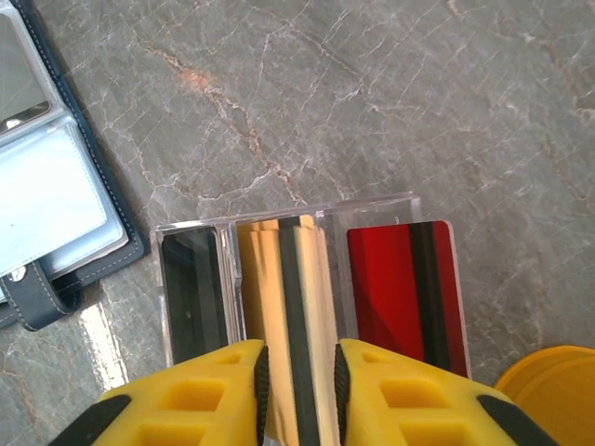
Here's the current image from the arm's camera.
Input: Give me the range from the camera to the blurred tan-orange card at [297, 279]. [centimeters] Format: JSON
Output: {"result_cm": 13.2}
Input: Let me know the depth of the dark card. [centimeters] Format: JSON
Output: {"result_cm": 14.1}
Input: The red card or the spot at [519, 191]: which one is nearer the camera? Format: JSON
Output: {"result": "red card"}
